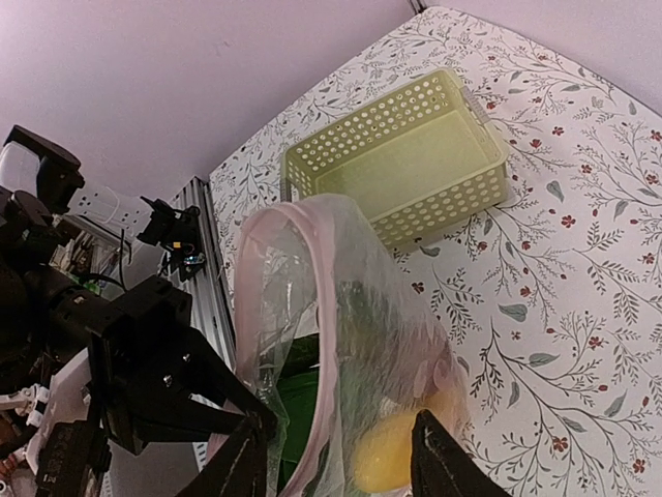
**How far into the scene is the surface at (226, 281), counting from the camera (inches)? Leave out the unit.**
24.1

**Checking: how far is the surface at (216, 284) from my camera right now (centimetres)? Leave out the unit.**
62.2

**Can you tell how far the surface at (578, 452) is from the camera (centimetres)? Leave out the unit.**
24.0

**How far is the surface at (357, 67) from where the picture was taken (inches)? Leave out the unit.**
27.9

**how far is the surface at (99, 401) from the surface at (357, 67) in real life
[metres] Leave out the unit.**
0.756

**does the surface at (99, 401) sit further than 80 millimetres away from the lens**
yes

